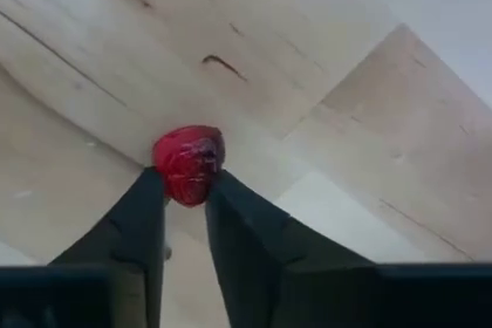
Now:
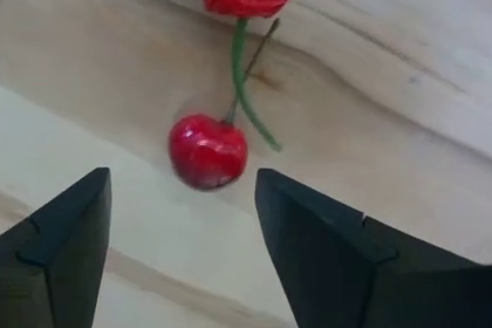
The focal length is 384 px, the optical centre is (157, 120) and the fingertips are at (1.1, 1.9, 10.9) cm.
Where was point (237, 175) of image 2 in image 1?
out of view
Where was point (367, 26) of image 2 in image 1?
[26, 21]
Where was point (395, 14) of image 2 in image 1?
[53, 14]
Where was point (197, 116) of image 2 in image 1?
out of view
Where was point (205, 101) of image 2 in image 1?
out of view
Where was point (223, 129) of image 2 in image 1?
out of view
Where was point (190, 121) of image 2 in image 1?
out of view
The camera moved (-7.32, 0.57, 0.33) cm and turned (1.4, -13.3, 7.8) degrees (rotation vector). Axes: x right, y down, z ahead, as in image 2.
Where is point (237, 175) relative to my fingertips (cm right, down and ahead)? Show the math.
Match in image 1: out of view, so can't triangulate
Depth ≈ 11.4 cm
Right of the camera = (x − centre x) × depth / focal length = (237 − 157) × 11.4 / 384 = 2.4 cm
Down from the camera = (y − centre y) × depth / focal length = (175 − 120) × 11.4 / 384 = 1.6 cm
From the fingertips = (right, down, depth) − fingertips = (2.4, 1.6, 11.4) − (1.1, 1.9, 10.9) = (1.3, -0.3, 0.5) cm
Would closing now pinch that exact spot? maybe
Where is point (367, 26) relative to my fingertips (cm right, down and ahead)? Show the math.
Match in image 1: (26, 21)
Lens distortion: small
Corrected for the turn = (26, 21) rotated by (-1.4, 13.3, -7.8) degrees = (109, 48)
Parallax in x = 109 − 367 = -258 px
Pixels from centre = 109 − 157 = -48 px
Depth = (focal length × move right − pixels from centre × move ahead) / parallax = (384 × (-7.32) − (-48) × 0.33) / (-258) = (-2810.88 − (-15.84)) / (-258) = -2795.04 / (-258) = 10.8 cm
Right of the camera = (x − centre x) × depth / focal length = (367 − 157) × 10.8 / 384 = 5.9 cm
Down from the camera = (y − centre y) × depth / focal length = (26 − 120) × 10.8 / 384 = -2.6 cm
From the fingertips = (right, down, depth) − fingertips = (5.9, -2.6, 10.8) − (1.1, 1.9, 10.9) = (4.8, -4.5, -0.1) cm
Would closing now pinch that exact spot? no
